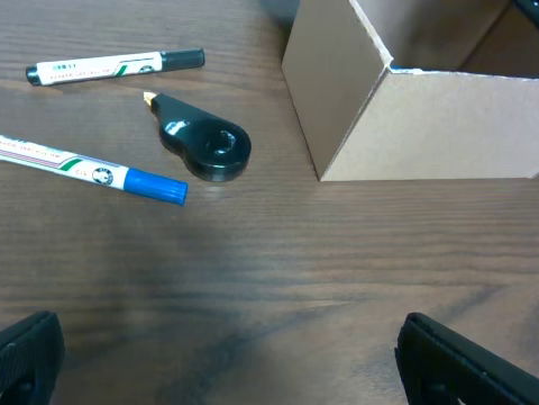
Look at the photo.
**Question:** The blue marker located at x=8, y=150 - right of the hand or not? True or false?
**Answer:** False.

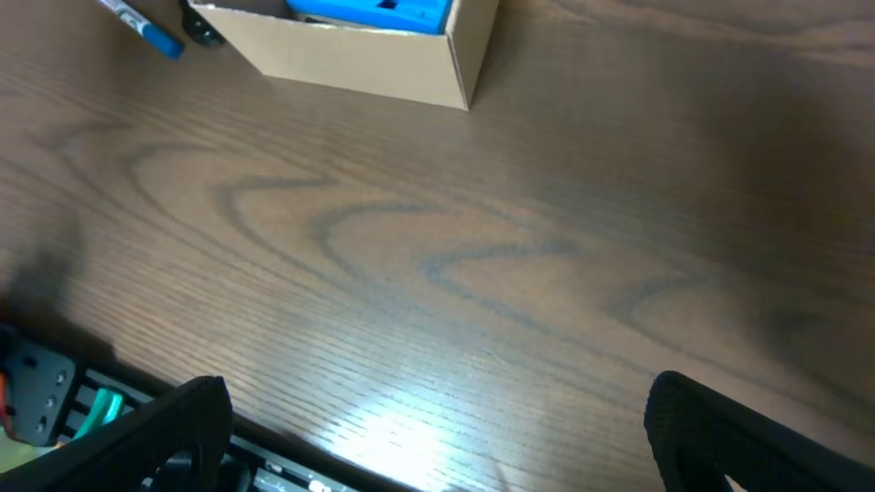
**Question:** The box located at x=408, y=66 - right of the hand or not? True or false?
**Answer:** False.

